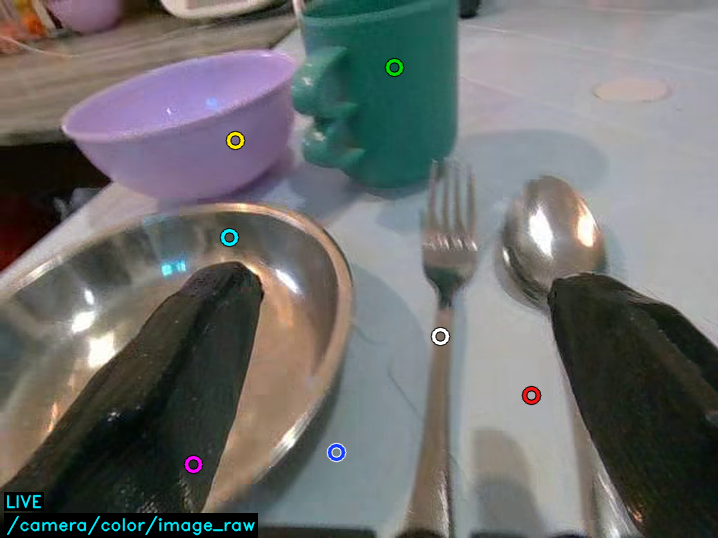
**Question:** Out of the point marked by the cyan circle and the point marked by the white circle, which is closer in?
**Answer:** The point marked by the white circle.

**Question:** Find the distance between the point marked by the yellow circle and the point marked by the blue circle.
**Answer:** Approx. 16.7 cm.

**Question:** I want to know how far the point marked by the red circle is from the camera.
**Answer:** Approx. 14.9 cm.

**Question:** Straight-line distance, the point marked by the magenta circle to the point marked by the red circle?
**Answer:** Approx. 11.4 cm.

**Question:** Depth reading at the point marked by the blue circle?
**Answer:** Approx. 14.4 cm.

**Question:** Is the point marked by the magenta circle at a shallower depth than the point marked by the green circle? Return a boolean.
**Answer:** True

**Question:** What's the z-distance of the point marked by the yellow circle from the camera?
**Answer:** Approx. 23.9 cm.

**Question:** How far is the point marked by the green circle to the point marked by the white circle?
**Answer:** Approx. 11.9 cm.

